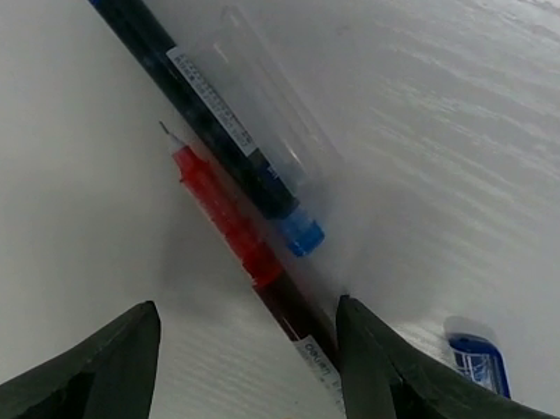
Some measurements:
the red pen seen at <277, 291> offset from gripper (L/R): right 8 mm
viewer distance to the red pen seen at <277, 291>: 142 mm
